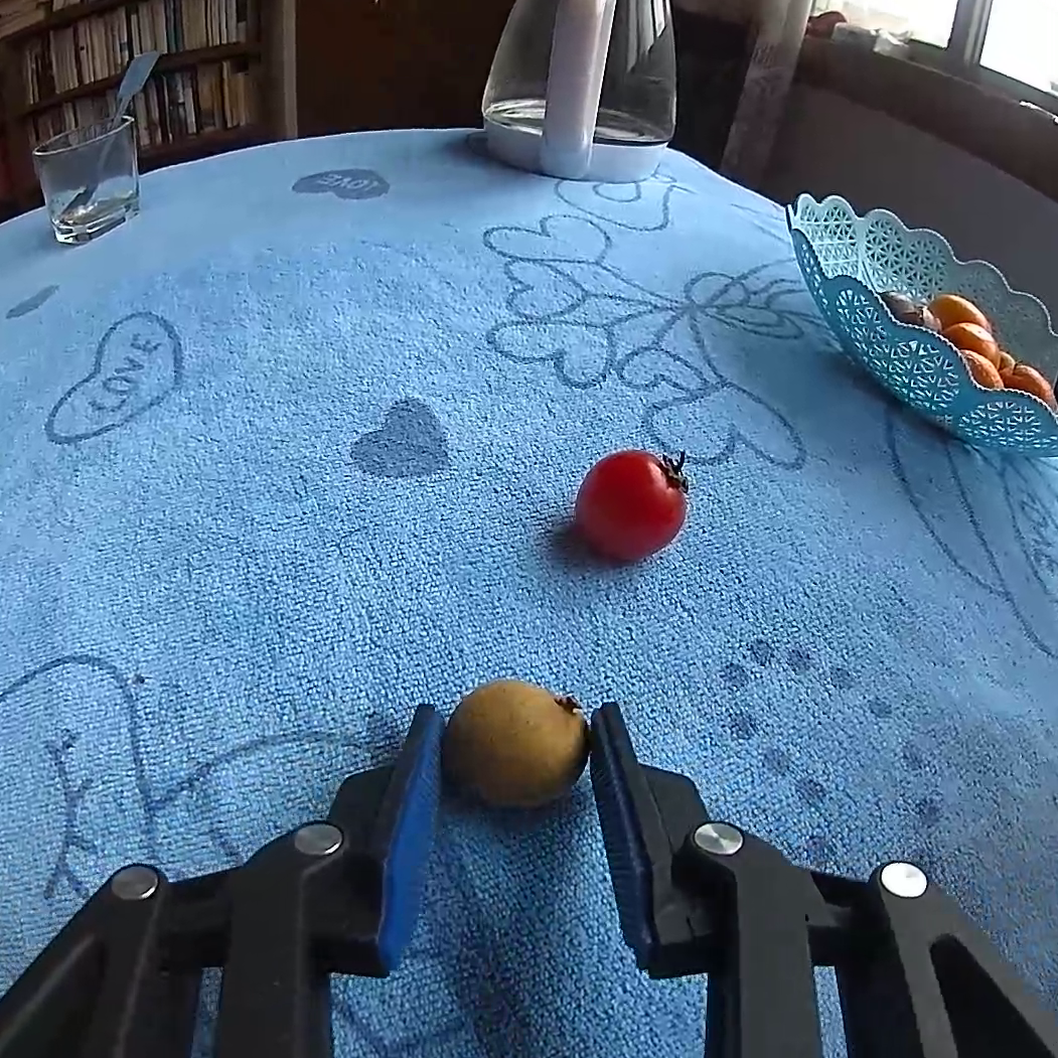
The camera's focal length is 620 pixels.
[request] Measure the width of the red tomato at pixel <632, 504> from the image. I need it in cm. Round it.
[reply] Looks like 3 cm.
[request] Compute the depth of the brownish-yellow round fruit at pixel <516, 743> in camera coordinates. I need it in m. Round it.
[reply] About 0.11 m from the camera.
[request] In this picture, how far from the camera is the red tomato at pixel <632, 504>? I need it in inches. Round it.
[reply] About 6 in.
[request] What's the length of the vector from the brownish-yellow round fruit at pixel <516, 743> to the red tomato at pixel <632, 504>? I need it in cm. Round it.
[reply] My estimate is 7 cm.
